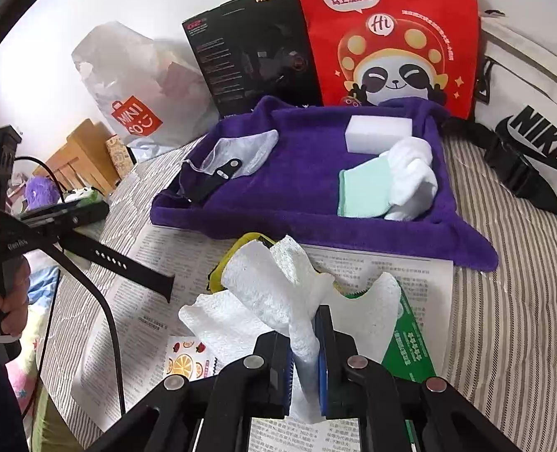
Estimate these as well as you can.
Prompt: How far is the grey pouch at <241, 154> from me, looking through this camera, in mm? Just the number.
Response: 356

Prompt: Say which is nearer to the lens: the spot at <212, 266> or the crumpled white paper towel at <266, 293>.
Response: crumpled white paper towel at <266, 293>

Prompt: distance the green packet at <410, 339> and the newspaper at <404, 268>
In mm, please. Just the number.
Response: 60

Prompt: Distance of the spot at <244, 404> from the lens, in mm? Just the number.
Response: 58

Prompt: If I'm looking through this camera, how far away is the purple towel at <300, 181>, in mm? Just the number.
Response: 293

